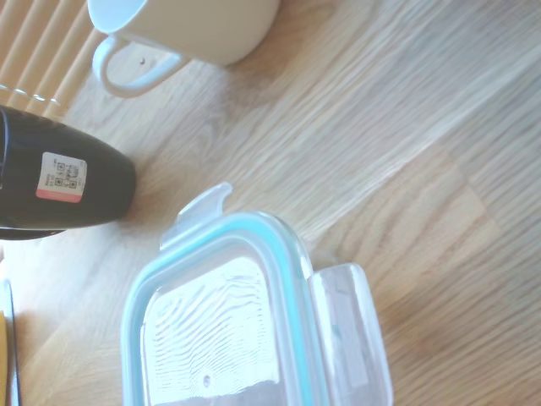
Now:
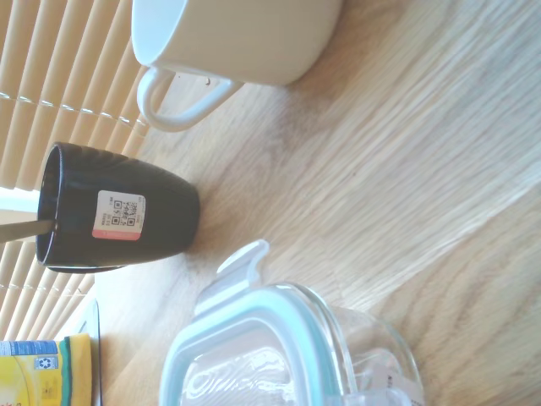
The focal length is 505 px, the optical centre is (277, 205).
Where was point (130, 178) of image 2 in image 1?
[72, 145]
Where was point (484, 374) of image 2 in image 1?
[400, 278]
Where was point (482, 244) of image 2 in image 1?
[398, 184]
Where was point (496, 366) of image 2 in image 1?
[409, 271]
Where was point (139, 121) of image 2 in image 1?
[54, 100]
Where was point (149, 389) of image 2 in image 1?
[76, 355]
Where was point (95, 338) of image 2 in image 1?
[9, 317]
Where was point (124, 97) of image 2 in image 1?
[39, 78]
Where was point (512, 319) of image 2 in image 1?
[420, 235]
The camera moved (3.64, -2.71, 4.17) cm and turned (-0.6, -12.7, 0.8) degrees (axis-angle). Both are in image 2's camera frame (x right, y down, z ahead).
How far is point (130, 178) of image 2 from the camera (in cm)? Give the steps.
Match in image 1: (72, 145)
Lens distortion: small
Without the rotation = (72, 145) rotated by (0.6, 12.7, -0.8) degrees = (192, 145)
Parallax in x = 192 - 130 = 62 px
Pixels from centre = 192 - 277 = -85 px
Depth = (focal length * move right - pixels from centre * move ahead) / parallax = (505 * 3.64 - (-85) * 4.17) / 62 = (1838.2 - (-354.45)) / 62 = 2192.65 / 62 = 35.4 cm
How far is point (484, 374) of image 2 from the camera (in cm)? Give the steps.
Match in image 1: (400, 278)
Lens distortion: small
Without the rotation = (400, 278) rotated by (0.6, 12.7, -0.8) degrees = (528, 276)
Parallax in y = 276 - 374 = -98 px
Pixels from centre = 276 - 205 = 71 px
Depth = (focal length * move down - pixels from centre * move ahead) / parallax = (505 * (-2.71) - 71 * 4.17) / (-98) = (-1368.55 - 296.07) / (-98) = -1664.62 / (-98) = 17.0 cm
